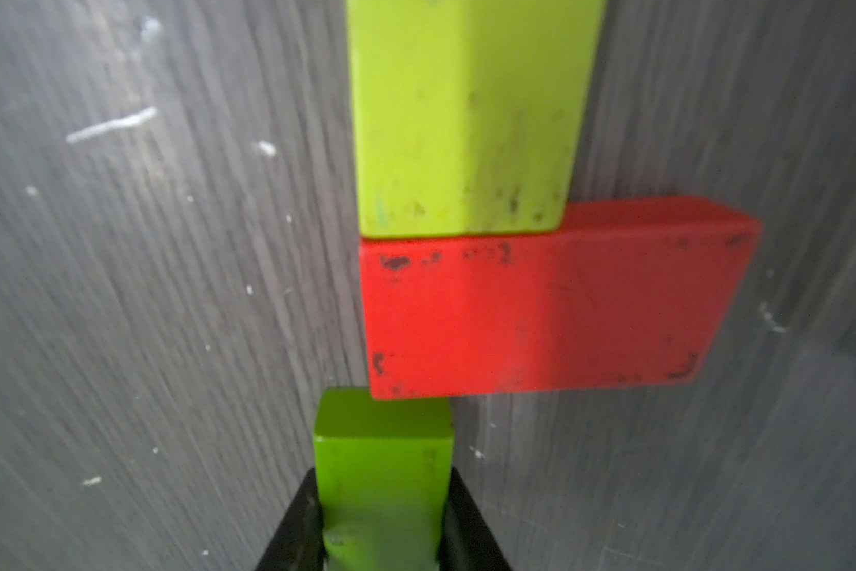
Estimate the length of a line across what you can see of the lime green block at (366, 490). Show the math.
True size: about 2.8 cm
Endpoints: (318, 490), (447, 490)
Size in pixels = 447 - 318 = 129 px
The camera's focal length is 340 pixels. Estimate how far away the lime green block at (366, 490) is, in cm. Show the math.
Depth = focal length * true size / size in pixels = 340 * 2.8 / 129 = 7.4 cm
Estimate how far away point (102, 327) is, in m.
0.075
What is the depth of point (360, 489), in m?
0.076
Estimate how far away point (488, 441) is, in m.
0.093
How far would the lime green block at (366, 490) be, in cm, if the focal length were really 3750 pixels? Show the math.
Depth = focal length * true size / size in pixels = 3750 * 2.8 / 129 = 81.4 cm
